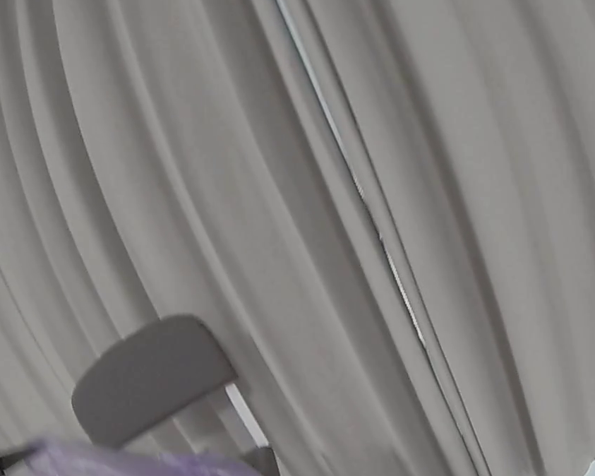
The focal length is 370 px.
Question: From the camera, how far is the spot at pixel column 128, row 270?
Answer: Depth: 41 inches.

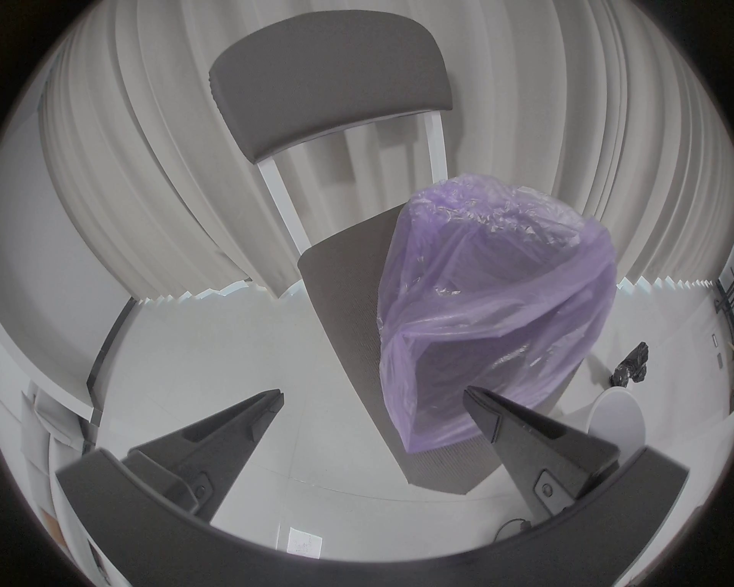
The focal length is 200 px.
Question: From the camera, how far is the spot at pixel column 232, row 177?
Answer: Depth: 20 inches.

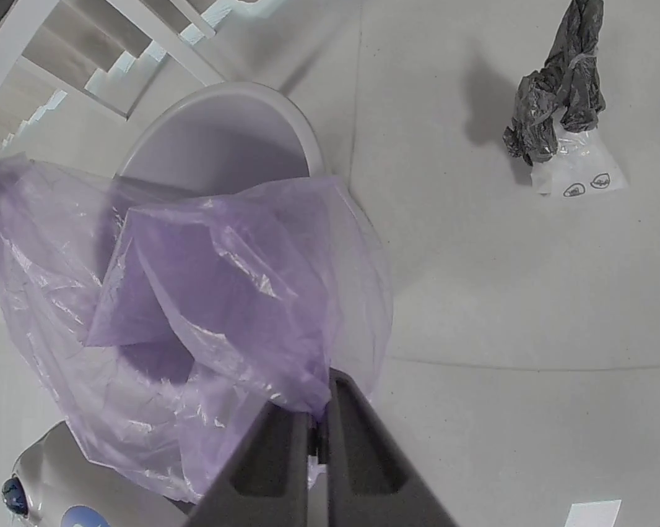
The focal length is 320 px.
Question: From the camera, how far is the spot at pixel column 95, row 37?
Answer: Depth: 27 inches.

